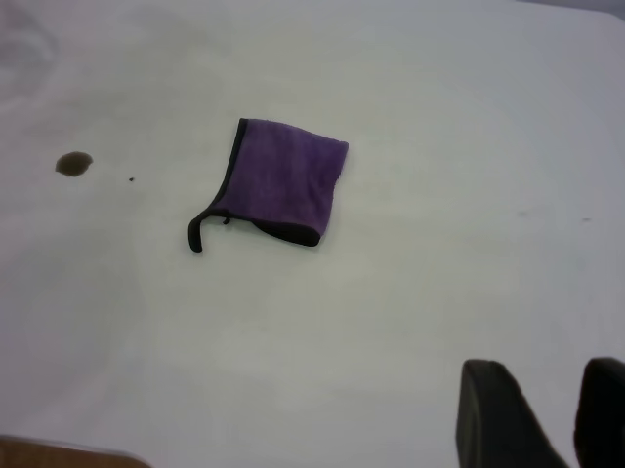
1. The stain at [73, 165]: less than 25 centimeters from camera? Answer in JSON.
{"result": false}
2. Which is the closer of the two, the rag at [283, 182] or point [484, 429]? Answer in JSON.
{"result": "point [484, 429]"}
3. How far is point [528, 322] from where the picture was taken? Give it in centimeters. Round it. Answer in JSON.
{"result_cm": 51}
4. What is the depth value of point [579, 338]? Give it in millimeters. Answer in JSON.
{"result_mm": 505}
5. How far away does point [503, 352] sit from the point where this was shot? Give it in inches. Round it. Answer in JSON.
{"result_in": 20}
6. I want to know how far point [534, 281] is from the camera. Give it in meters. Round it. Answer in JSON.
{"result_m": 0.53}
